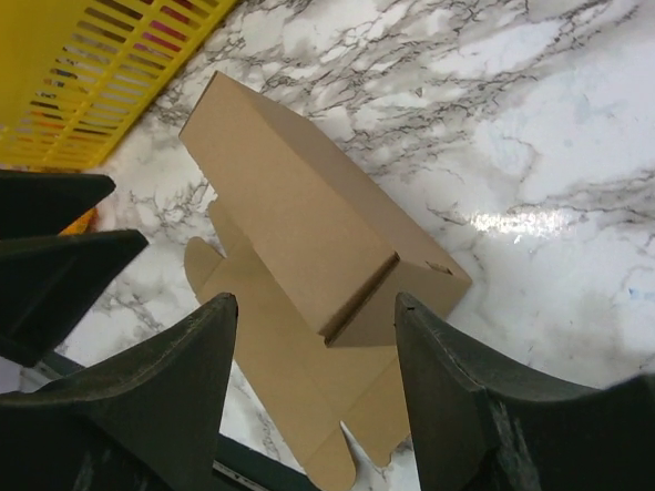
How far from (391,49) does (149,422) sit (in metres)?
0.288

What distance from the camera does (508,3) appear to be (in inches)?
9.93

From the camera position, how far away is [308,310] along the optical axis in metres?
0.188

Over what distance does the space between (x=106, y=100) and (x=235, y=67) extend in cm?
15.2

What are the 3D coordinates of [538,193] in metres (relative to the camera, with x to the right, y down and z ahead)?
(0.115, -0.028, 0.235)

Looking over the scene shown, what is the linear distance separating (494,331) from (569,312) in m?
0.040

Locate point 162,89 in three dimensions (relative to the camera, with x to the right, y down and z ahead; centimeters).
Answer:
(-18.2, -17.2, 47.9)

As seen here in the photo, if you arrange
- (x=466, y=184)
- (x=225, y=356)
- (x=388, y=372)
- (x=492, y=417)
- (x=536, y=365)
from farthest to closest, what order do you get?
(x=388, y=372) > (x=466, y=184) > (x=536, y=365) > (x=225, y=356) > (x=492, y=417)

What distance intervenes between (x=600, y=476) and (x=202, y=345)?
0.089 metres

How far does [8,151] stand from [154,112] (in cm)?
15.7

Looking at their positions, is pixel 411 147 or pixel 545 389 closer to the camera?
pixel 545 389

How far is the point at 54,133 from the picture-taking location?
466 millimetres

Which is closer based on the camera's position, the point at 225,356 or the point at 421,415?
the point at 421,415

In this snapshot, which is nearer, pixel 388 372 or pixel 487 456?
pixel 487 456

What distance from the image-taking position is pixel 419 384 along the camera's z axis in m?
0.107

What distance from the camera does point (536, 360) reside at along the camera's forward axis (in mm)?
229

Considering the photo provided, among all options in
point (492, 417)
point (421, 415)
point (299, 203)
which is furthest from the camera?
point (299, 203)

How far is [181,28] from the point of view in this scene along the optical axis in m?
0.400

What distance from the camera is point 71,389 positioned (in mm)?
72

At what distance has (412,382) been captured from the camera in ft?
0.378

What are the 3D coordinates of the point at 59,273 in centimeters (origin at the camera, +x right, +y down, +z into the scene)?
(-13.7, 1.4, 22.2)

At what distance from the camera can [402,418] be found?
0.274m

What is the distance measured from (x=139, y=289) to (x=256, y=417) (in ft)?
0.710
